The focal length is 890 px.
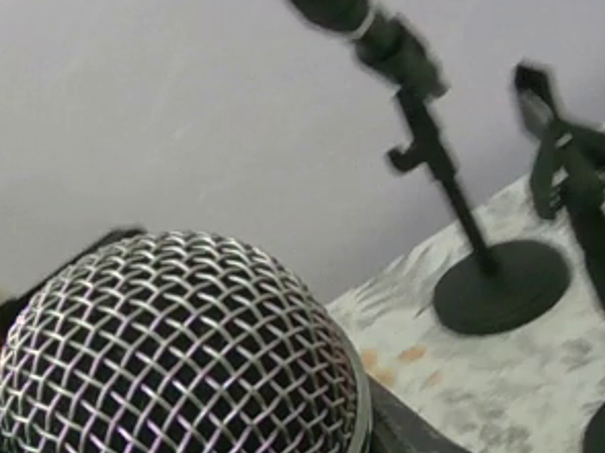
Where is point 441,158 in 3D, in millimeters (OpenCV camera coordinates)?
(102, -50, 695)

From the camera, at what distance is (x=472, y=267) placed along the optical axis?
2.543 ft

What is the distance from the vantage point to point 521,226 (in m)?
0.826

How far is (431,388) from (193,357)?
0.599 metres

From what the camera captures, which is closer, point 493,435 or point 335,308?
point 493,435

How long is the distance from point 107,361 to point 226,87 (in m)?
0.737

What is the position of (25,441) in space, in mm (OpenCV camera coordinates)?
(-36, 28, 110)

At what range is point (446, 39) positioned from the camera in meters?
0.892

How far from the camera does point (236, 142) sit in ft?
2.779

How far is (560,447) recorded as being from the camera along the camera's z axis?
1.894 ft

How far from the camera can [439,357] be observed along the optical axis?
716 mm

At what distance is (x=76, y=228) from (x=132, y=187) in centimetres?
6.5

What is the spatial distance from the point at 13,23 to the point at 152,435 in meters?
0.717

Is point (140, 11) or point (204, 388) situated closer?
point (204, 388)

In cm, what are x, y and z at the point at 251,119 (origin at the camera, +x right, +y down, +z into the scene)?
(-5.1, -10.0, 84.6)

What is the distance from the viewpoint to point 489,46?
2.984ft

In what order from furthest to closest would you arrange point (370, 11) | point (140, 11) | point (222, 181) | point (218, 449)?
point (222, 181) → point (140, 11) → point (370, 11) → point (218, 449)

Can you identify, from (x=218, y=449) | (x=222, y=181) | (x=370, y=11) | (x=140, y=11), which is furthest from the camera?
(x=222, y=181)

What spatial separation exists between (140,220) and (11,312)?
546mm

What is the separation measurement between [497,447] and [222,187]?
0.375 metres

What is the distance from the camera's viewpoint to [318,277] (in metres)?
0.913

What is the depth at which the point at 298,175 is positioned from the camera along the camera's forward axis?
877 millimetres
